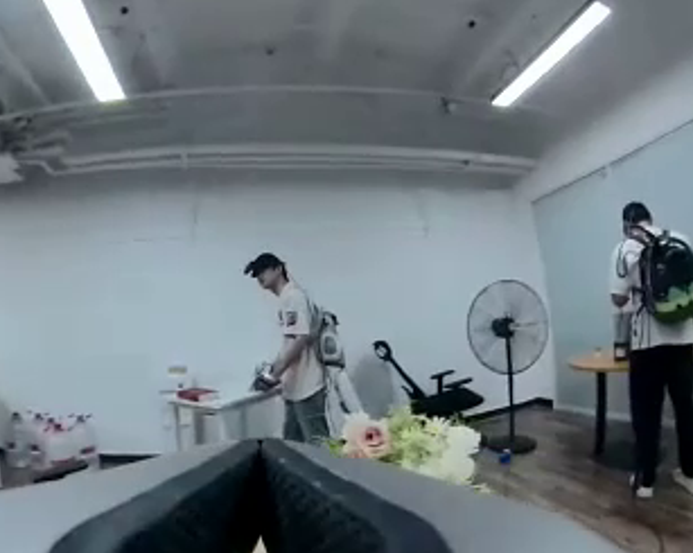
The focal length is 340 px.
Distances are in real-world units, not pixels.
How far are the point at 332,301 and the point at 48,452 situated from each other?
288.3 cm

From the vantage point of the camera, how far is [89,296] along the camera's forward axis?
2.619 metres

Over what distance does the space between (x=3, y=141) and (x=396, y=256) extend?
4.147 meters

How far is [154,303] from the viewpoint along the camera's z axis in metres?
2.818

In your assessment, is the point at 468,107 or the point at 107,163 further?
the point at 468,107

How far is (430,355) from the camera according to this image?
140.04 inches

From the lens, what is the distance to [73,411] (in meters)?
2.366

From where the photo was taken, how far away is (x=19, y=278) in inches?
94.24

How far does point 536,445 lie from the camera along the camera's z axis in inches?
107.02

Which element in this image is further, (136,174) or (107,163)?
(136,174)

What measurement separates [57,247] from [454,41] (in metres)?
4.577

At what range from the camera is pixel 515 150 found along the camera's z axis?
13.266 feet

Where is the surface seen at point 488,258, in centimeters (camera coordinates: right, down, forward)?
(165.4, -20.5, 395.6)

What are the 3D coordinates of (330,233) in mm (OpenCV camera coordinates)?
(-155, -444, 3511)

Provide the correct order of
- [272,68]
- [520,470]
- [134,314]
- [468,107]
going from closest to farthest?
[520,470], [134,314], [272,68], [468,107]

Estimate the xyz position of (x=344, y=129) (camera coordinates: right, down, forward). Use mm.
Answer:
(18, -1667, 3730)

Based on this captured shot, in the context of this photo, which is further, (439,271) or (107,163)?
(439,271)

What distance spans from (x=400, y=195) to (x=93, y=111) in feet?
10.901

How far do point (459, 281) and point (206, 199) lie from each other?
2843mm

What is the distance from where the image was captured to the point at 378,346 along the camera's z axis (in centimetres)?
318.3

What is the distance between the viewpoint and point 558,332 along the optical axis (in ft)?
12.157

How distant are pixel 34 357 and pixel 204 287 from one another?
1.856 metres

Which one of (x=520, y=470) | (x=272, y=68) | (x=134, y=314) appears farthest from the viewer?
(x=272, y=68)
